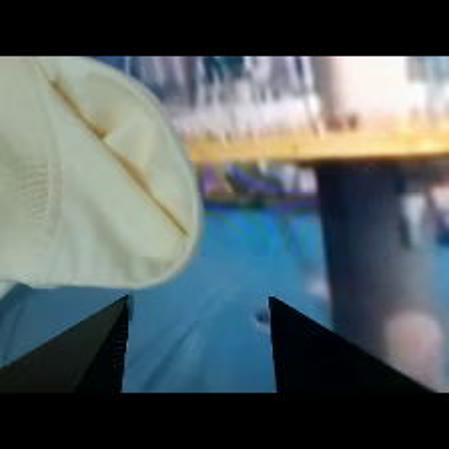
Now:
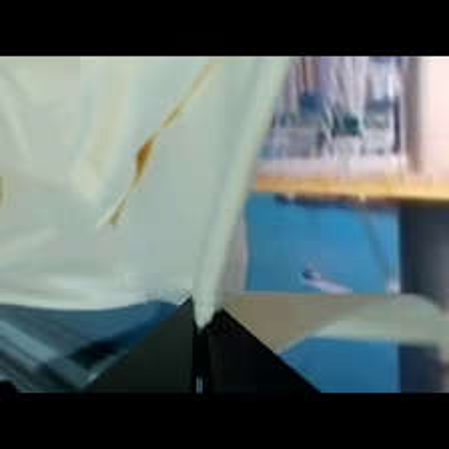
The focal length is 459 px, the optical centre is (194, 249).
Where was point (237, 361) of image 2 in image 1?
on the gripper
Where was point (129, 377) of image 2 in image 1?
on the gripper
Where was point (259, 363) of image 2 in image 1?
on the gripper
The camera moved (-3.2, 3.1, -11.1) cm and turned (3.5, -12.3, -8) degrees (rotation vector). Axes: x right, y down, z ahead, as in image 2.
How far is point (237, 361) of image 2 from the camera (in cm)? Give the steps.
Same point in image 1: it moves with the camera, so can't triangulate
Depth by eye: about 13.5 cm
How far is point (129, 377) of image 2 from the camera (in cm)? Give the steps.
Same point in image 1: it moves with the camera, so can't triangulate
Depth by eye: about 12.7 cm
